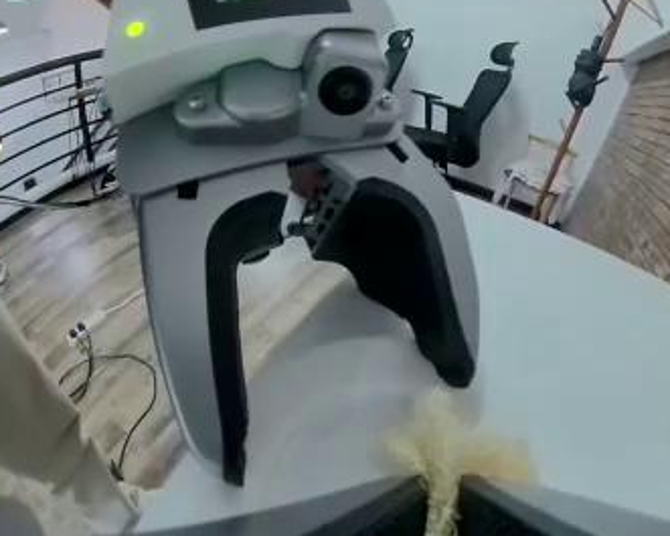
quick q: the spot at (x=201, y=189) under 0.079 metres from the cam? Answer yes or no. No
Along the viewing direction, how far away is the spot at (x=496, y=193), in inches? 82.3 inches
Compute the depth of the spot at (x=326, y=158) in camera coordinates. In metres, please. 0.120 metres
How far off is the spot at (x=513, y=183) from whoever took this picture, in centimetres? 187.1 centimetres
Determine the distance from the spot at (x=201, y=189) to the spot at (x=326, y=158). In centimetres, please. 4.6 centimetres
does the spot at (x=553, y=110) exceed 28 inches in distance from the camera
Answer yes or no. Yes
